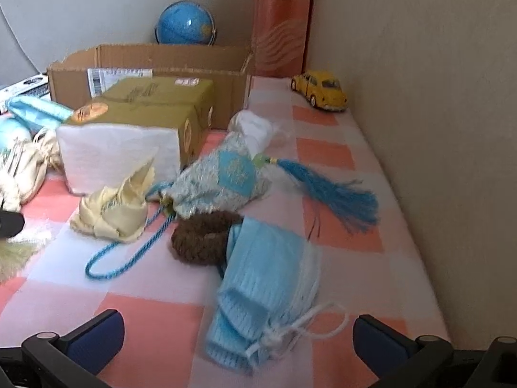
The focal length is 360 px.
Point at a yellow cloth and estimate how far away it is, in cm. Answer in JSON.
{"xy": [118, 206], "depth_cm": 21.0}
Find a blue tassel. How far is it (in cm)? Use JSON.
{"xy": [338, 192], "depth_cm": 27.1}
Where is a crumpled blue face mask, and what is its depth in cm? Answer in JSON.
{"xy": [267, 288], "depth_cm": 14.7}
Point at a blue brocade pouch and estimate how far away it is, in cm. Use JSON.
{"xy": [228, 178], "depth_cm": 24.0}
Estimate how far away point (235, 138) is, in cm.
25.7
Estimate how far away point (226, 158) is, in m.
0.243
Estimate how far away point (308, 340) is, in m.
0.169
